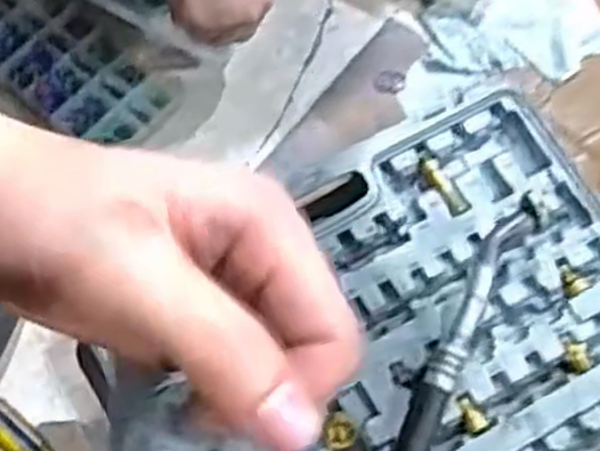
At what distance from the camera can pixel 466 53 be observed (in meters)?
0.882

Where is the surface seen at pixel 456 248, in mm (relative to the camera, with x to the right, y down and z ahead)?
(134, 21, 784)

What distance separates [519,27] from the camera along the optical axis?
93.0 cm

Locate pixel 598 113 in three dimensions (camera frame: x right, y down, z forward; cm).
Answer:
(28.1, -10.4, 89.4)

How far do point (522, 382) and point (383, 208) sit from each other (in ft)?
0.615

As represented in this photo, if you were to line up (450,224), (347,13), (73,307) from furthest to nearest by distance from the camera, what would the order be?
(347,13), (450,224), (73,307)

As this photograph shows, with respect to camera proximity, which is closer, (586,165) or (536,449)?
(536,449)

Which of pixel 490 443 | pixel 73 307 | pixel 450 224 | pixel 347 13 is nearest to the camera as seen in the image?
pixel 73 307

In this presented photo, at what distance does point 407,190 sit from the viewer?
0.793 m

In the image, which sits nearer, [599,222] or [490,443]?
[490,443]

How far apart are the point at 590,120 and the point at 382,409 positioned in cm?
37.0

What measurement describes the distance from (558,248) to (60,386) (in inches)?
17.65

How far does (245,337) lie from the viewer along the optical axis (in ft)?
0.610

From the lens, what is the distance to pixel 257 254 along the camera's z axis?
208 mm

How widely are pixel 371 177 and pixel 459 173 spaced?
0.084m

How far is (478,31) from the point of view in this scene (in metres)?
0.913

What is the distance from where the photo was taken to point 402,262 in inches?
30.39

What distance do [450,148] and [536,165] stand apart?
0.081m

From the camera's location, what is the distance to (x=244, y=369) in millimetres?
184

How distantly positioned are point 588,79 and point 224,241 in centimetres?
77.1

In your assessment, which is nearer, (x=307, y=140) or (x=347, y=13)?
(x=307, y=140)

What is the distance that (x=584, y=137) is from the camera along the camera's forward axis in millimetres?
881

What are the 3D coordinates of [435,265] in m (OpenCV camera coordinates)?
(0.115, 0.036, 0.774)
